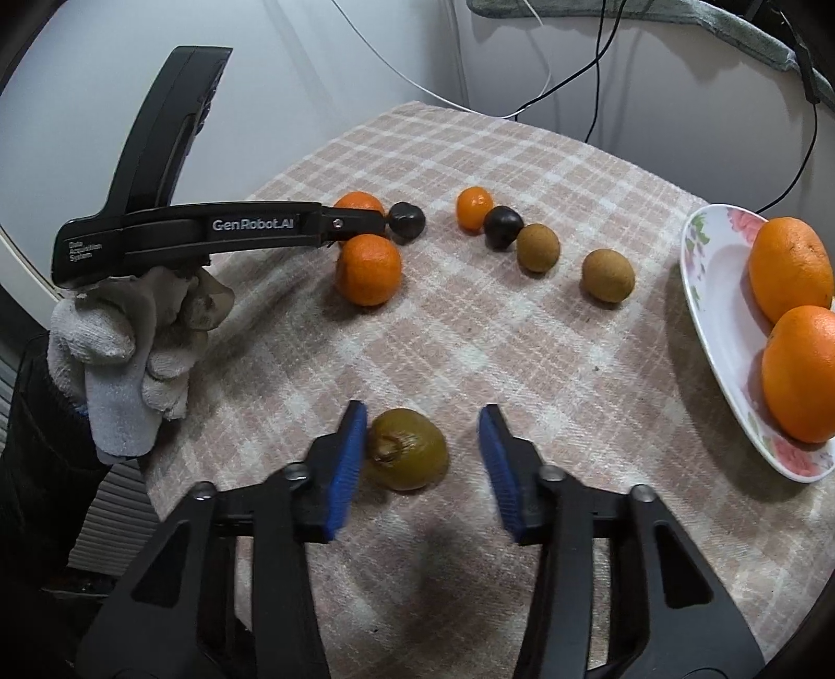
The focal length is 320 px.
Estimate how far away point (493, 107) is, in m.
0.418
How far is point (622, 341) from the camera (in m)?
0.136
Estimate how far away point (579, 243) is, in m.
0.173
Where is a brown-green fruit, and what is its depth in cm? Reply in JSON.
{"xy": [407, 456], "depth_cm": 10.1}
